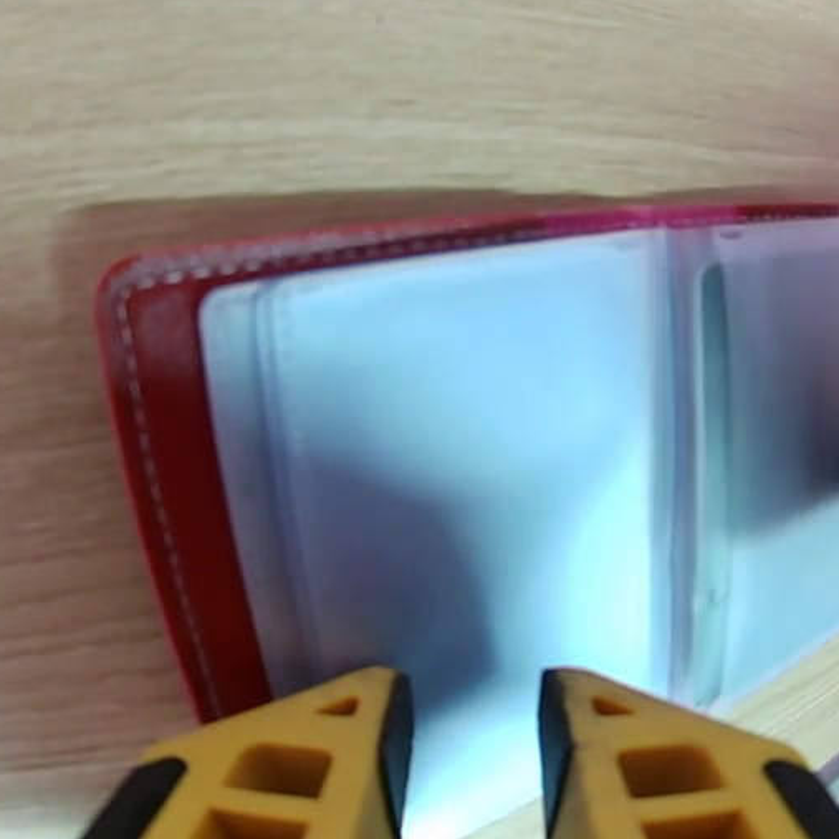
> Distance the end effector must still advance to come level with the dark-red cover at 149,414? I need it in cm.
0.5 cm
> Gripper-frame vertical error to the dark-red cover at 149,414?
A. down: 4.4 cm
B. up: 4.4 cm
B
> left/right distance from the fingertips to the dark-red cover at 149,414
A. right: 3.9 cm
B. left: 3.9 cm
B
